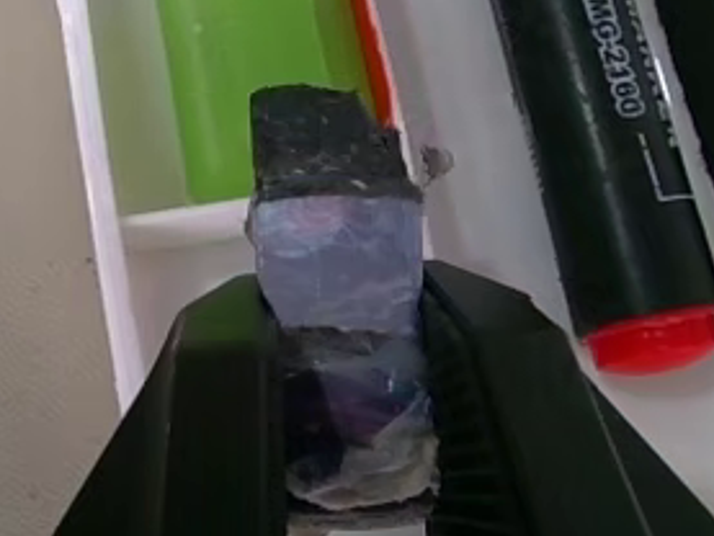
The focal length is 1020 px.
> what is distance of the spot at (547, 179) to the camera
I'd say 131 millimeters.
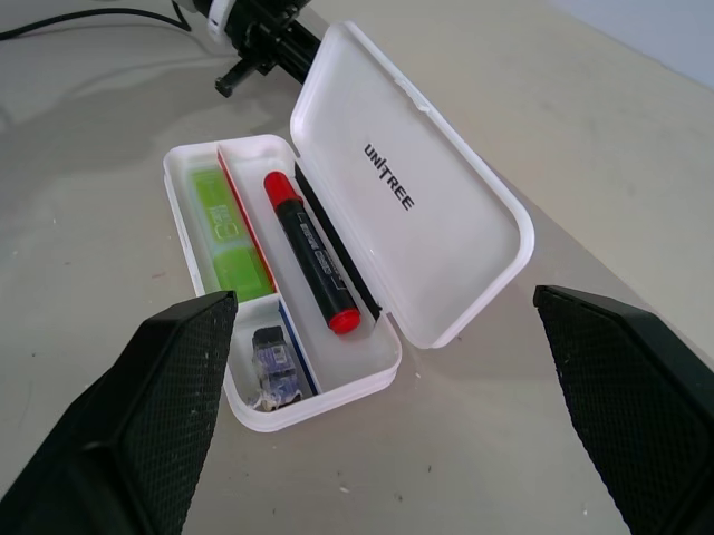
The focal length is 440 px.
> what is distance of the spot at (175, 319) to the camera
I'd say 77 millimeters.
